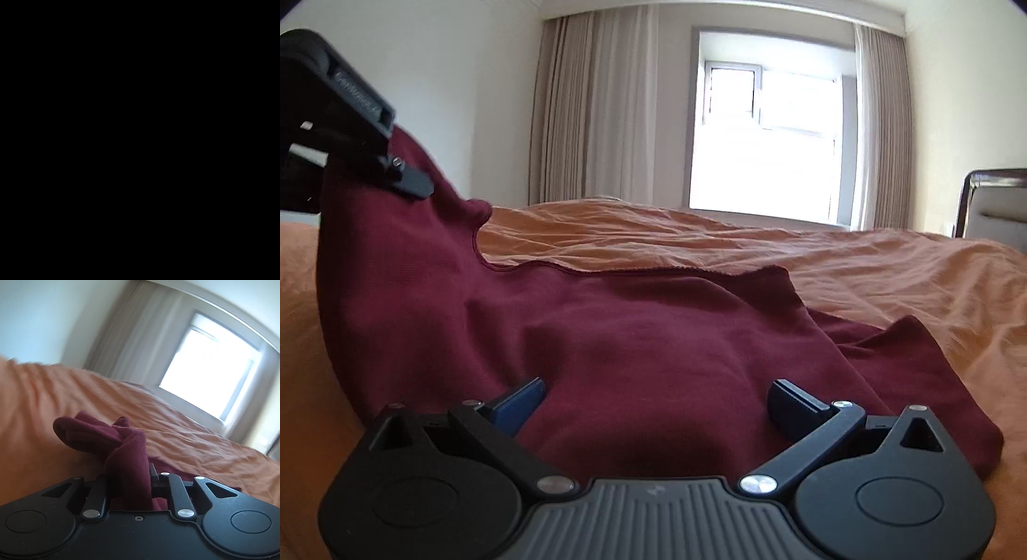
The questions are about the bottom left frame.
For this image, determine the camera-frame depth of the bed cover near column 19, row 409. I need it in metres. 0.211 metres
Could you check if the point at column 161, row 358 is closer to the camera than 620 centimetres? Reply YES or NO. YES
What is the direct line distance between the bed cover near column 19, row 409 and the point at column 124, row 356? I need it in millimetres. 2623 millimetres
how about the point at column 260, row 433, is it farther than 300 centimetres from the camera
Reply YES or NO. NO
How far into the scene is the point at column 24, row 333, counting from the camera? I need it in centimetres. 113.6 centimetres
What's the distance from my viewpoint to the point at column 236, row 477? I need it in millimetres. 467 millimetres
